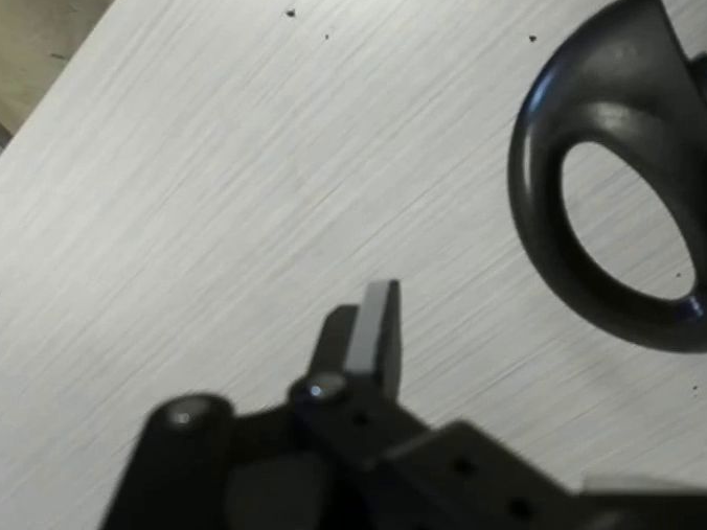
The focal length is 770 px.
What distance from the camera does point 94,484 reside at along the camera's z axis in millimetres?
455

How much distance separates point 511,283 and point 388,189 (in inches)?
2.46

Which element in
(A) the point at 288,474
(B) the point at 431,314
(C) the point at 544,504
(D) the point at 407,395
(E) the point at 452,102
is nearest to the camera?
(C) the point at 544,504

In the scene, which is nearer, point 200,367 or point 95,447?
point 200,367

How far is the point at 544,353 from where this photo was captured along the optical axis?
0.313 meters

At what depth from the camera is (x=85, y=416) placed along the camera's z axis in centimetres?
43.3

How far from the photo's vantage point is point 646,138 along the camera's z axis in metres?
0.153

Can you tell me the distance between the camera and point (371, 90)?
292 millimetres

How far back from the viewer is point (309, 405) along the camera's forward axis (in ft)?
0.375

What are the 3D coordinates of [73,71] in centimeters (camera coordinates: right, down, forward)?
(-11.7, -8.2, 34.1)

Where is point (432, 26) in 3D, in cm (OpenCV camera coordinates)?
(2.8, -8.6, 27.2)

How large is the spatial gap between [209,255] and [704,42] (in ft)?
0.737

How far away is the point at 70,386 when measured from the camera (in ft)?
1.400

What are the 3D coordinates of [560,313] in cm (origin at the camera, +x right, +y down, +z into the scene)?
(8.3, 2.0, 30.2)

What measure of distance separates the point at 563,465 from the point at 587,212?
0.121 meters

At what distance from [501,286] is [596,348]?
46 mm

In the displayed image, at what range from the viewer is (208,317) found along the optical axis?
37.1 cm

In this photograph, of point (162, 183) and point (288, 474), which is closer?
point (288, 474)

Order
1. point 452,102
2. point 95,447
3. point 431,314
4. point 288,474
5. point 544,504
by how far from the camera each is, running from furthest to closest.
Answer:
1. point 95,447
2. point 431,314
3. point 452,102
4. point 288,474
5. point 544,504

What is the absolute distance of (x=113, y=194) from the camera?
1.182 ft

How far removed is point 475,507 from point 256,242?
0.871ft

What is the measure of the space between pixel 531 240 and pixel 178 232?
0.221 m
